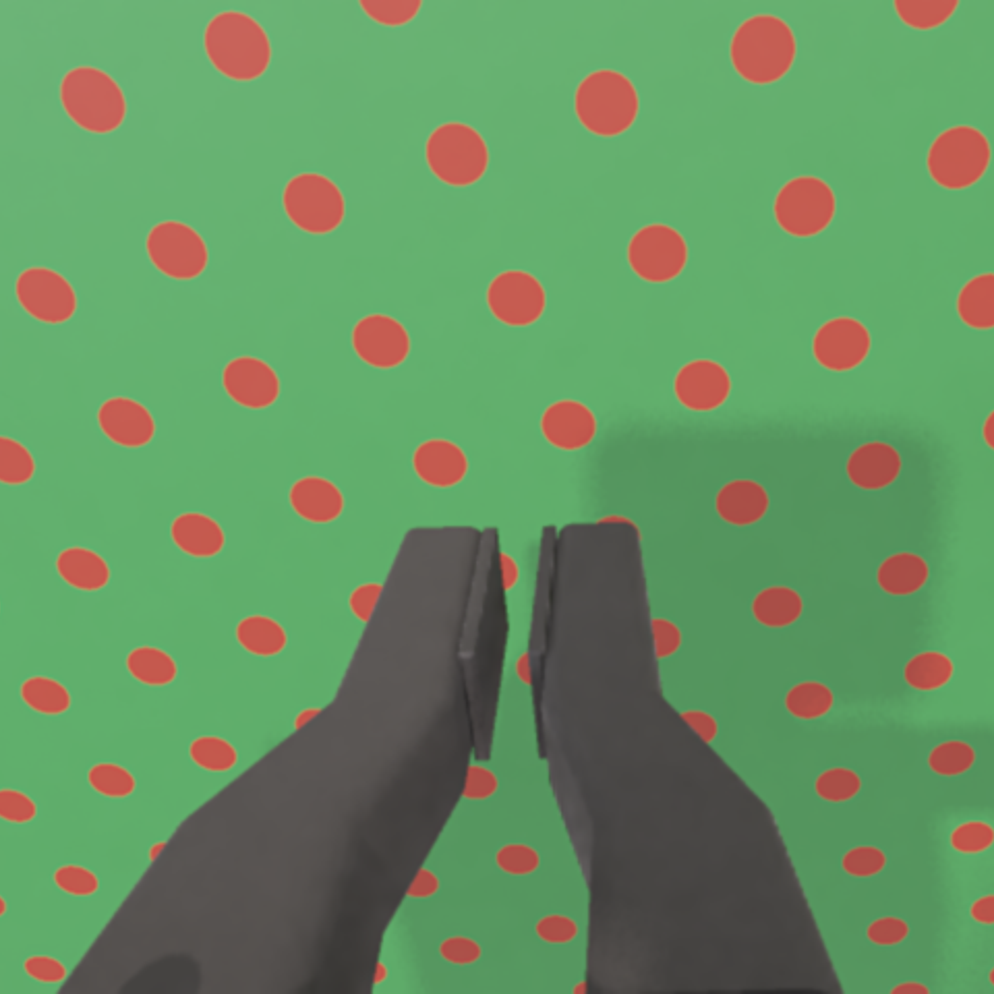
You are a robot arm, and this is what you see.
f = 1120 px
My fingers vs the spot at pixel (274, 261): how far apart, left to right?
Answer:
Left 4.0 centimetres.
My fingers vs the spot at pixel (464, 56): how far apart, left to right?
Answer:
Left 1.0 centimetres.
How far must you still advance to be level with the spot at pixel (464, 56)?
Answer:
6.1 centimetres.
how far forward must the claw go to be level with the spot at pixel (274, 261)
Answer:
6.0 centimetres.
